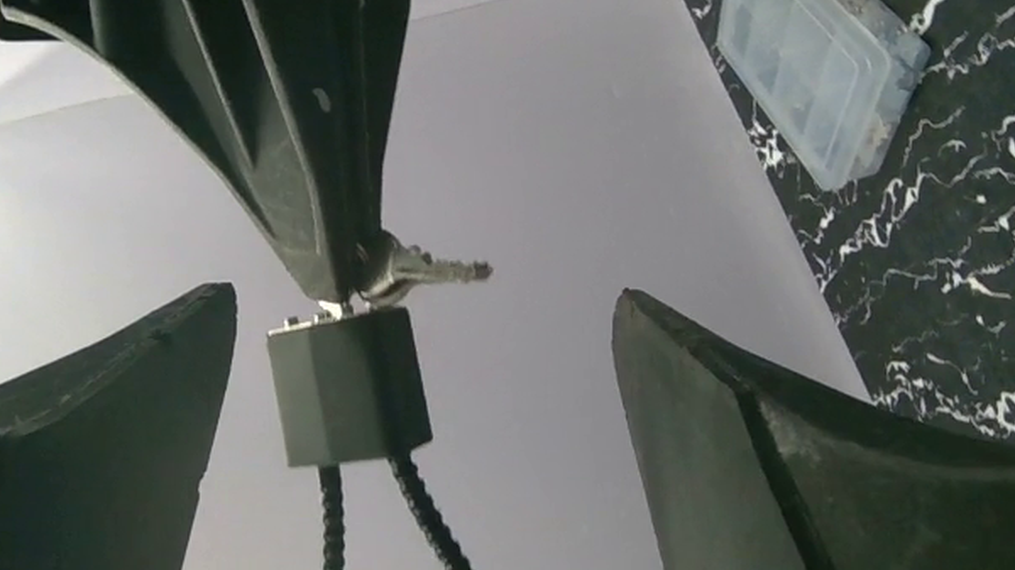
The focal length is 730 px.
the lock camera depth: 15.4 cm.
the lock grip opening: 3.3 cm.
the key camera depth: 16.0 cm.
